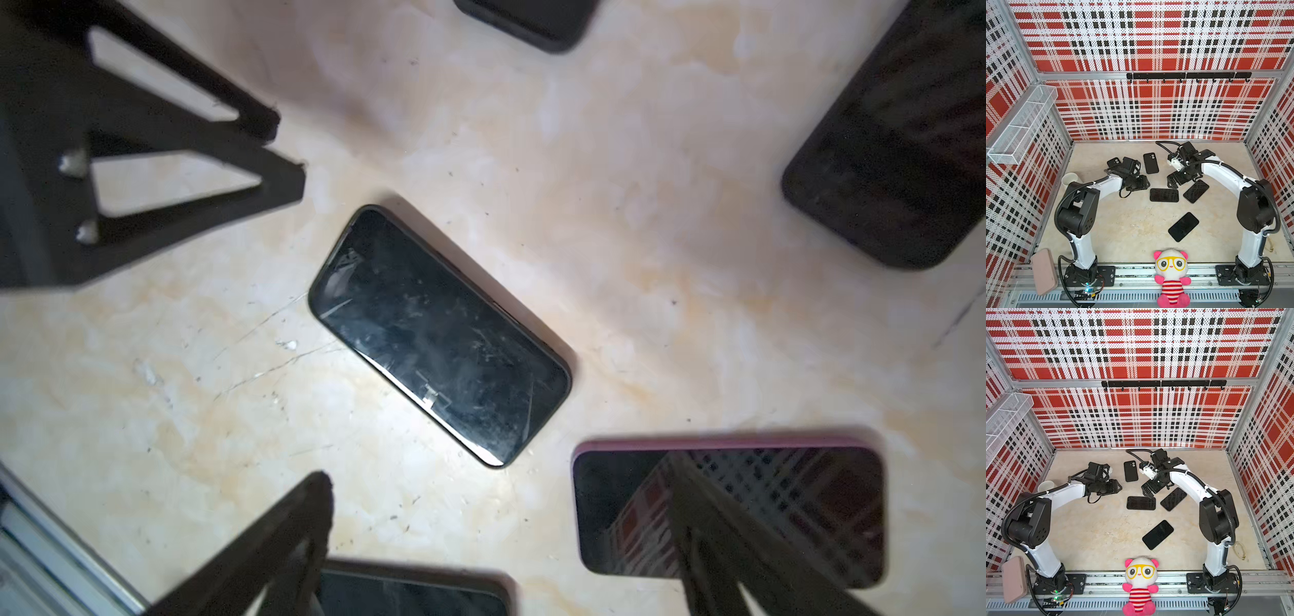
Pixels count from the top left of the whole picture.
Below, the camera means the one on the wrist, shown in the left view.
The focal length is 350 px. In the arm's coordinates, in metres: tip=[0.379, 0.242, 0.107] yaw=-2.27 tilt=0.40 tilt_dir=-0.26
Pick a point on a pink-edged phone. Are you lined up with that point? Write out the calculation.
Pink-edged phone: pixel (795, 489)
Spot straight below the gripper: (527, 379)
Offset right in the image: about 0.133 m
Offset up in the image: about -0.045 m
Image right, in the arm's axes = (cos(yaw), sin(yaw)) = (cos(-2.27), sin(-2.27)) = (-0.644, -0.765)
Image up, in the arm's axes = (-sin(yaw), cos(yaw)) = (0.765, -0.644)
Move = offset right * image right + offset up * image up = 0.133 * (-0.644, -0.765) + (-0.045) * (0.765, -0.644) = (-0.120, -0.073) m
Target = tip + move = (0.379, 0.242) + (-0.120, -0.073) = (0.259, 0.169) m
Length of the move = sqrt((-0.120)^2 + (-0.073)^2) = 0.140 m
Lined up (within 0.02 m)? 0.140 >= 0.02, so no
